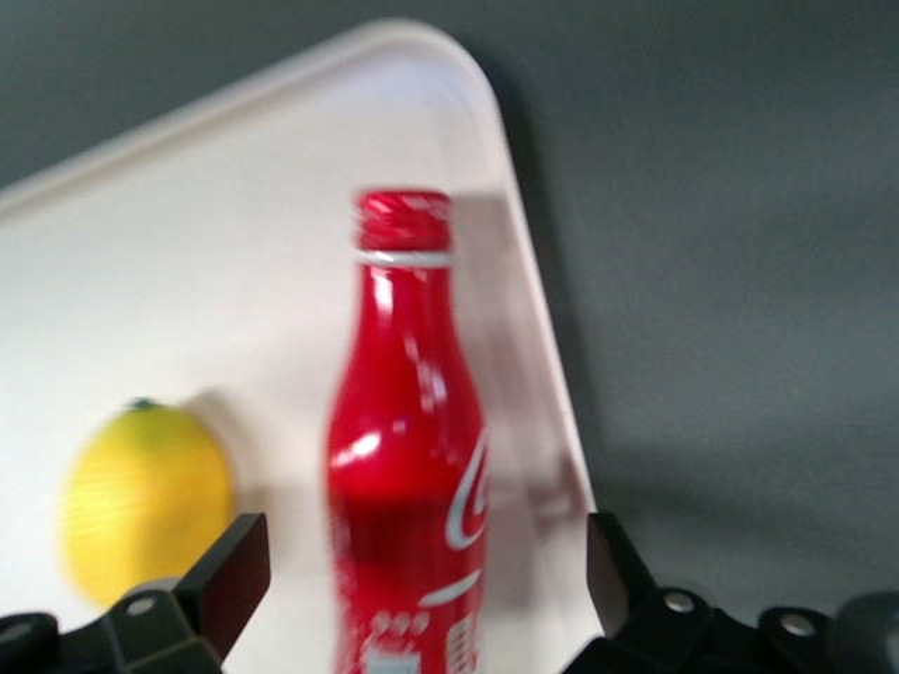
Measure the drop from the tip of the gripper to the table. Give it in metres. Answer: 0.041 m
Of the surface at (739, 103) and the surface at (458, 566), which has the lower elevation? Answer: the surface at (739, 103)
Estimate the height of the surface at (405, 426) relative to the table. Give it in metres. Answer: 0.044 m
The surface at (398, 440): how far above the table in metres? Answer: 0.045 m
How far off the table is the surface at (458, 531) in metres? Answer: 0.037 m
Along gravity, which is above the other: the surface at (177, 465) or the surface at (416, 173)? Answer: the surface at (177, 465)
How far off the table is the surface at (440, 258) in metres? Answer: 0.030 m
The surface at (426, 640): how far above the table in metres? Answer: 0.043 m
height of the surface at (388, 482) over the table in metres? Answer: 0.048 m
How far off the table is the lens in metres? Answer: 0.178 m
